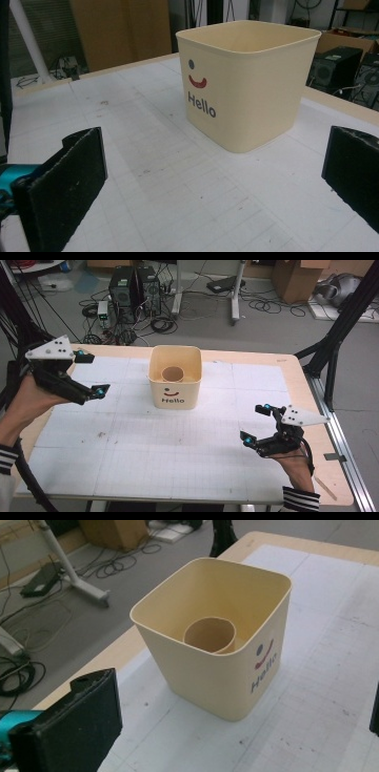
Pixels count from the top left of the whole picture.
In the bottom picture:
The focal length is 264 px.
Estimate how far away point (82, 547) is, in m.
2.243
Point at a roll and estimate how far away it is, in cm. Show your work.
Location: (210, 634)
Edges: (188, 628), (234, 639)
Apparent size = sqrt((234 - 188)**2 + (639 - 628)**2) = 47 px
Actual size ~ 6.8 cm
Depth = focal length * actual size / apparent size = 264 * 6.8 / 47 = 38.2 cm
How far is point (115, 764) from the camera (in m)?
0.341
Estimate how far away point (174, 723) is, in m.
0.372
